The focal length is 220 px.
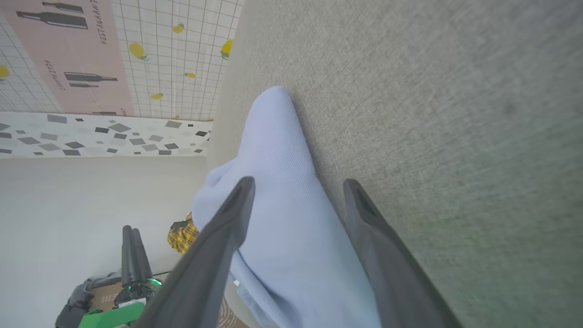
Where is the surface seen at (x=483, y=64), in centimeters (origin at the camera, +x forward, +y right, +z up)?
(6.8, 5.9, 3.1)

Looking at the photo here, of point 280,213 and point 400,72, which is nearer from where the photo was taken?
point 400,72

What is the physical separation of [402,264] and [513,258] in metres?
0.037

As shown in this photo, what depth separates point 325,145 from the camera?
13.9 centimetres

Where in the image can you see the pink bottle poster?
(69,50)

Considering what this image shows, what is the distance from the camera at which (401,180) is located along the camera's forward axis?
0.097 m

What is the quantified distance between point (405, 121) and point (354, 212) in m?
0.043

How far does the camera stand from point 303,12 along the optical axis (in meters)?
0.145

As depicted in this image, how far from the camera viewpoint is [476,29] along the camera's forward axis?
0.068 m

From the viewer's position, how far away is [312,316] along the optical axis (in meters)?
0.141

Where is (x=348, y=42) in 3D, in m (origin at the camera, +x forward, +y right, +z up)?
(0.114, 0.029, 0.061)

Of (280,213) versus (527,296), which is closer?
(527,296)

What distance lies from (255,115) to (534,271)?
0.496ft

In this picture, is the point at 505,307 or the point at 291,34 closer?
the point at 505,307

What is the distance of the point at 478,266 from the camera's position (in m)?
0.076

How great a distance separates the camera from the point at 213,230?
3.00 inches

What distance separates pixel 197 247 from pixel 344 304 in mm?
91

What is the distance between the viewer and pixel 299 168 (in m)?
0.136
